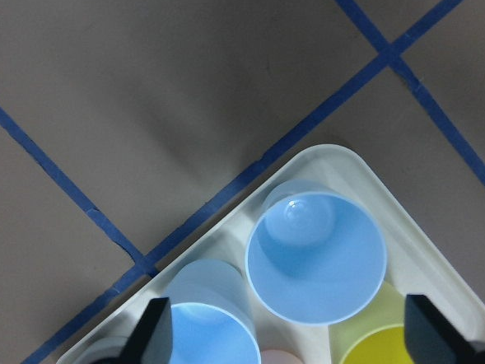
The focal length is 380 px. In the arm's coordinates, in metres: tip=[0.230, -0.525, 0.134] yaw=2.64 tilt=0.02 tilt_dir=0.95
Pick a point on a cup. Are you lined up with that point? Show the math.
Cup: pixel (214, 331)
Spot straight below the gripper: (274, 222)
Gap right in the picture ≈ -0.045 m
Gap up in the picture ≈ -0.072 m
Picture right, in the arm's axes = (cos(yaw), sin(yaw)) = (cos(2.64), sin(2.64)) = (-0.877, 0.481)
Picture up, in the arm's axes = (-sin(yaw), cos(yaw)) = (-0.481, -0.877)
Move = gap right × picture right + gap up × picture up = -0.045 × (-0.877, 0.481) + (-0.072) × (-0.481, -0.877) = (0.074, 0.041) m
Target = tip + move = (0.230, -0.525) + (0.074, 0.041) = (0.304, -0.484) m
Distance to move = √(0.074² + 0.041²) = 0.085 m
Lined up (within 0.02 m)? 0.085 ≥ 0.02, so no
